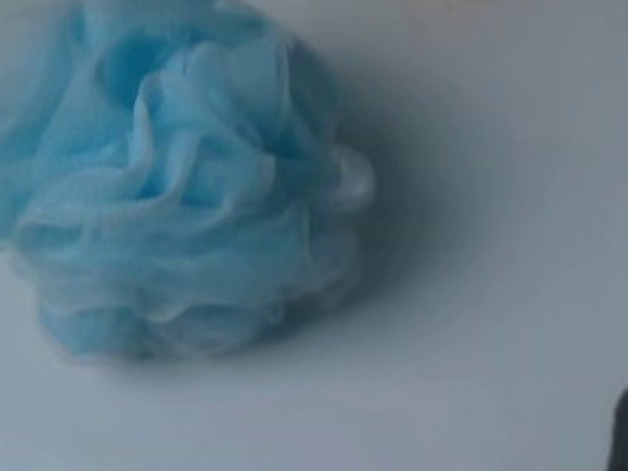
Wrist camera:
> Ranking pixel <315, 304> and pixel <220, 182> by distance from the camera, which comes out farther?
pixel <315, 304>
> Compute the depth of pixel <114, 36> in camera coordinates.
30.4cm
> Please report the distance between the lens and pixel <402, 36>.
43.8cm
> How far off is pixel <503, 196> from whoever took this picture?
40.4cm
